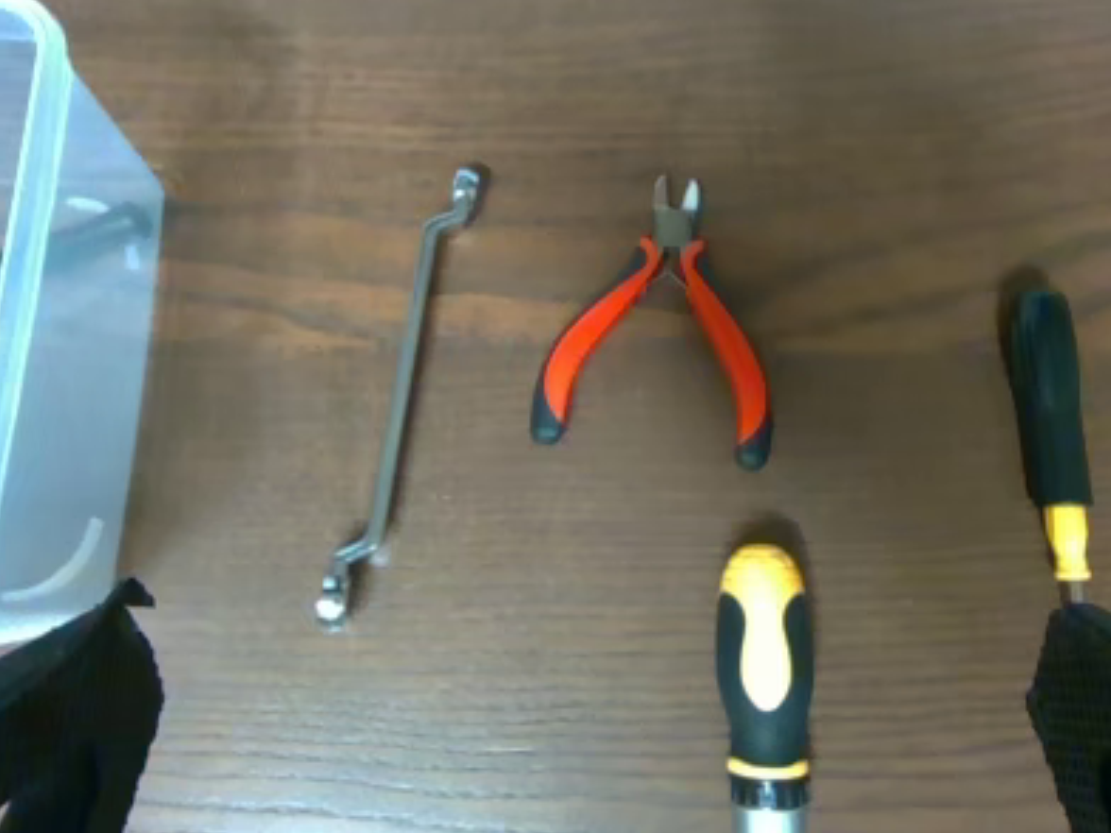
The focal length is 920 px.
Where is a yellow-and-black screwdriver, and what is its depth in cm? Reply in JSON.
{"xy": [760, 616], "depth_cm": 27.5}
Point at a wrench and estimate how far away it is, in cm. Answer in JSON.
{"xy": [466, 182], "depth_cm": 34.0}
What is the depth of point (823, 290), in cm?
33.5
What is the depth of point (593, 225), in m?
0.34
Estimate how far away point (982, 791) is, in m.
0.29
